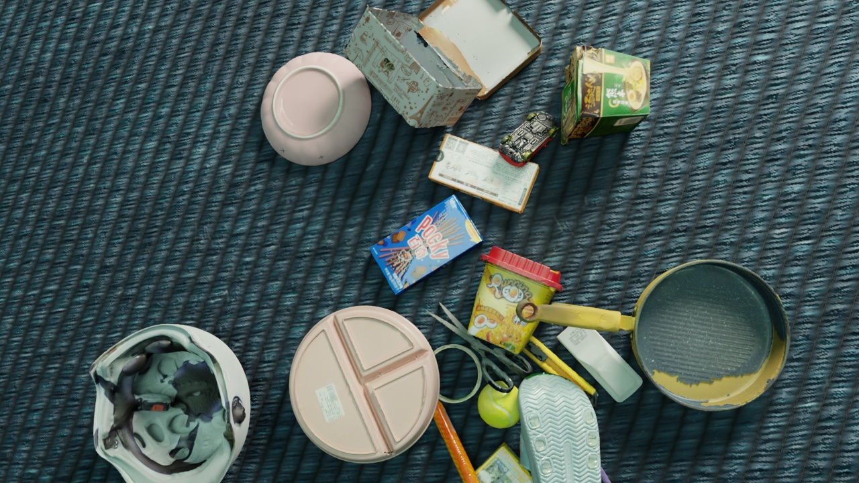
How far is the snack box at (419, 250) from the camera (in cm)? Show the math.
Edge pixels: (381, 271), (469, 216)
Physical size parallel to the image plane ≈ 15.7 cm
Size in the image = √((469 − 381)² + (271 − 216)²) = 104 px
Focal length ≈ 620 px
Depth = focal length × physical size / size in the image = 620 × 15.7 / 104 = 93.6 cm
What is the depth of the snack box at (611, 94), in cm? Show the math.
Edge pixels: (581, 45), (581, 138)
Physical size parallel to the image plane ≈ 13.2 cm
Size in the image = 138 − 45 = 93 px
Depth = focal length × physical size / size in the image = 620 × 13.2 / 93 = 88.0 cm
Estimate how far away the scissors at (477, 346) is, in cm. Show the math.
Edge pixels: (429, 313), (526, 376)
Physical size parallel to the image plane ≈ 16.6 cm
Size in the image = √((526 − 429)² + (376 − 313)²) = 116 px
Depth = focal length × physical size / size in the image = 620 × 16.6 / 116 = 88.7 cm
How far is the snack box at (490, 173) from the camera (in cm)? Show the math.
Edge pixels: (437, 154), (531, 189)
Physical size parallel to the image plane ≈ 15.2 cm
Size in the image = √((531 − 437)² + (189 − 154)²) = 100 px
Depth = focal length × physical size / size in the image = 620 × 15.2 / 100 = 94.2 cm
